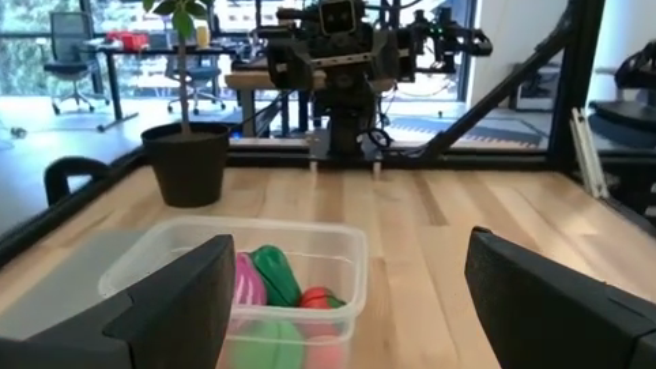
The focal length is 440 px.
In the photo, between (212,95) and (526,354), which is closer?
(526,354)

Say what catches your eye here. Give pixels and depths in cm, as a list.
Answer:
- tub (252, 293): 28.0 cm

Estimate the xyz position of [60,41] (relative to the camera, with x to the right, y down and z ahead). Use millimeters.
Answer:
(-2557, -1367, 4038)

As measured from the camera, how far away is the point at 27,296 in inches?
15.23

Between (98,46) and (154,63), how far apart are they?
54.9 cm

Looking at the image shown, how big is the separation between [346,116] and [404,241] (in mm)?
282

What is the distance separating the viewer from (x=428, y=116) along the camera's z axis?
3897 mm

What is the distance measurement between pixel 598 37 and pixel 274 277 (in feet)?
2.150

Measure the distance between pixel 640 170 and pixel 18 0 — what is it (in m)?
5.075

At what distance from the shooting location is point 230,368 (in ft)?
0.936

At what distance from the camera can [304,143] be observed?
85.0 cm

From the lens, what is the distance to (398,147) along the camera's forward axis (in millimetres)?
793

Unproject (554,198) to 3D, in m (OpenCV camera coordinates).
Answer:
(0.328, 0.019, 0.654)

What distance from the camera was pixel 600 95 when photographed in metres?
2.940

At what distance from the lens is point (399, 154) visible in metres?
0.769

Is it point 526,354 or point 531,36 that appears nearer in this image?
point 526,354

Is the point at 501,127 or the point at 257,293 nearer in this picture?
the point at 257,293

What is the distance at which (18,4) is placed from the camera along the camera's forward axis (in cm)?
402.0
